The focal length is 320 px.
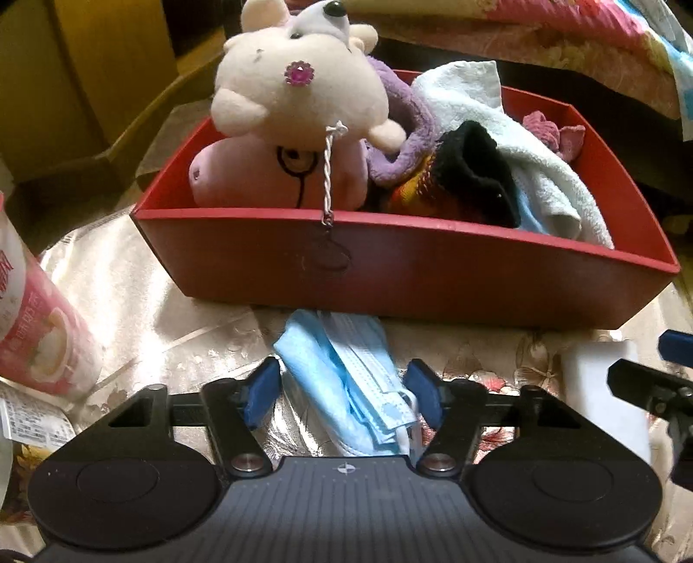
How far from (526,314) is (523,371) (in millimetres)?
35

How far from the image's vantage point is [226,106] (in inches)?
4.02

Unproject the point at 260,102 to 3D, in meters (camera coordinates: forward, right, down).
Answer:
(0.102, -0.032, -0.070)

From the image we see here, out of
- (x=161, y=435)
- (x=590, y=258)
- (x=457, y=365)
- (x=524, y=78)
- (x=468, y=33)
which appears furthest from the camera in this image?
(x=524, y=78)

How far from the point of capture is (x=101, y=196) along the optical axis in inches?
23.27

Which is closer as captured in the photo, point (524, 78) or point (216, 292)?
point (216, 292)

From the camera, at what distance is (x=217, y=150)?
0.138 meters

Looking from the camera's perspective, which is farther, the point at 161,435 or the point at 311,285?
the point at 311,285

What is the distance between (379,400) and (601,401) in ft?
0.425

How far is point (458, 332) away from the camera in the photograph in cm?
17.4

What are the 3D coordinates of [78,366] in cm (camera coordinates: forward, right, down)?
(13.7, -15.6, 4.3)

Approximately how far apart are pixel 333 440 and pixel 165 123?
1.295ft

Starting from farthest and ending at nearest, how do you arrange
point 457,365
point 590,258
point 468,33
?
point 468,33 > point 457,365 > point 590,258

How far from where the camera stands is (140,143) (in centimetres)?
58.0

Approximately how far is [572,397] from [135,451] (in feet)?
0.634

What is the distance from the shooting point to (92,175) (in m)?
0.522

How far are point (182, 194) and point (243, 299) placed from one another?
2.67 inches

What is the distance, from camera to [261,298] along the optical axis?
16.9 cm

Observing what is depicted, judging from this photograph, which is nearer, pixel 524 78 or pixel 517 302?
pixel 517 302

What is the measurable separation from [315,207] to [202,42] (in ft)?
3.941

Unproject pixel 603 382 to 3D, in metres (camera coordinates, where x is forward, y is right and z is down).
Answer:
(0.136, 0.147, 0.051)

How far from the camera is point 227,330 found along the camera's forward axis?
0.571 feet

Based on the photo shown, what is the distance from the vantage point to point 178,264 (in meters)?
0.150
